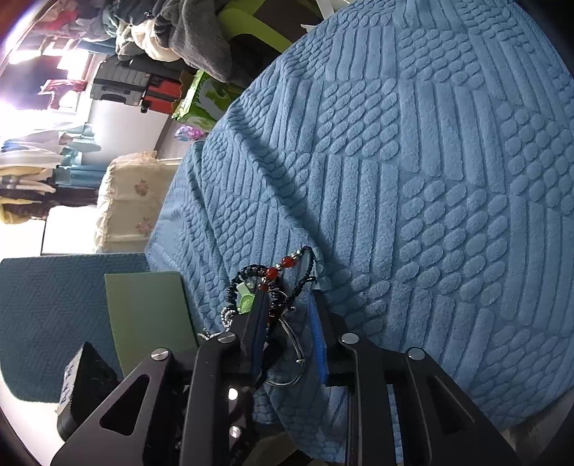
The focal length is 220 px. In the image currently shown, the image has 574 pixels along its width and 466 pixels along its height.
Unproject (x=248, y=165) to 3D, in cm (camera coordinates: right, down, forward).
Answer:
(-3.1, -6.4, 18.0)

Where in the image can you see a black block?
[86, 387]

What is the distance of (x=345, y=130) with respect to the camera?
123mm

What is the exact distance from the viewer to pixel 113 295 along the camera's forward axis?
7.81 inches

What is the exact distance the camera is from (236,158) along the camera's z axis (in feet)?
0.64

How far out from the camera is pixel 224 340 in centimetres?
7.4

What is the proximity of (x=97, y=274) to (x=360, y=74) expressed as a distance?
0.58 meters

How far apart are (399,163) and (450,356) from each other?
0.345 feet

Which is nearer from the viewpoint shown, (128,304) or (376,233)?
(376,233)

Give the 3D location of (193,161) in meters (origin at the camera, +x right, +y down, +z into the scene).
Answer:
(-0.118, -0.100, 0.255)

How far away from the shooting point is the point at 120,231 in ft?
1.60

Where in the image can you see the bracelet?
(283, 265)

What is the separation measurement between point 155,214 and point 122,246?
15.7cm

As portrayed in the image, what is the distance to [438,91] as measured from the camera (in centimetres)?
8.1

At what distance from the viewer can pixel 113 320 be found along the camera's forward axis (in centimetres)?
18.5

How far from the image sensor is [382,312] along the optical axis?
10.4 cm

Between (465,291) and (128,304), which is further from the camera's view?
(128,304)

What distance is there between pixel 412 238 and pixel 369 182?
0.04 m

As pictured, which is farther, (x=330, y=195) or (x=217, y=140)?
(x=217, y=140)
